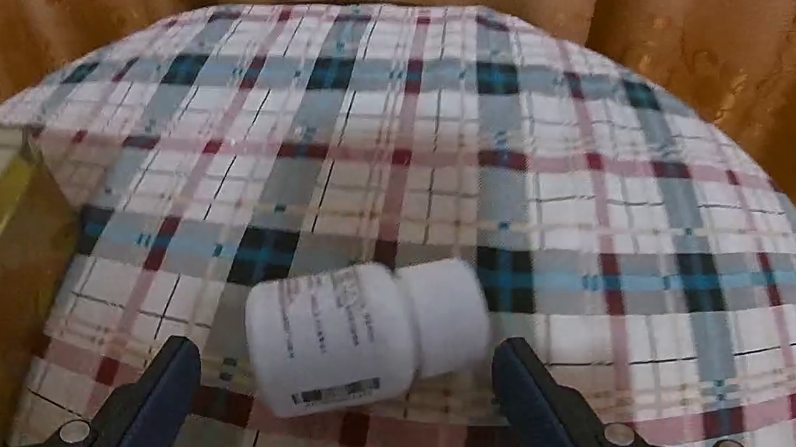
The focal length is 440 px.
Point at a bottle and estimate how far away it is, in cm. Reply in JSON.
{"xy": [353, 335], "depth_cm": 9.5}
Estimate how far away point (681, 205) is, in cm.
14.3
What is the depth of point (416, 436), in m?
0.110
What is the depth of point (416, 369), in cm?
9.8
